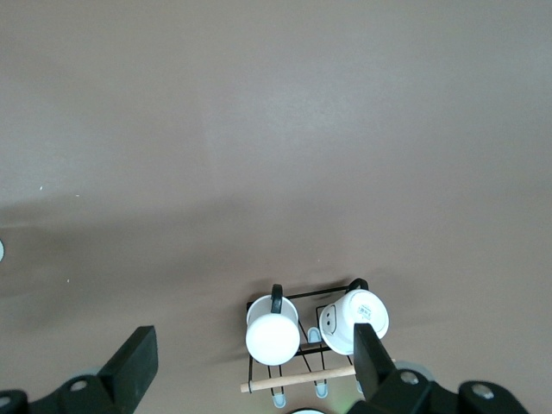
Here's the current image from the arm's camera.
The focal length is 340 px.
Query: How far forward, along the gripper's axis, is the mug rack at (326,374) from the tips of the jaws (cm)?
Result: ~34.1 centimeters
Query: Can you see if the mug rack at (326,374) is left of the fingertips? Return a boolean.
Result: False
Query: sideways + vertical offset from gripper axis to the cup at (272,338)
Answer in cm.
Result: 0.6 centimeters to the right, 19.0 centimeters down
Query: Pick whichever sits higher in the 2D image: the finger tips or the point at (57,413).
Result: The finger tips
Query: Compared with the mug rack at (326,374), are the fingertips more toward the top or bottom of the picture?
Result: Top
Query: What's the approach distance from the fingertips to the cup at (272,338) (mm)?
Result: ~349 millimeters
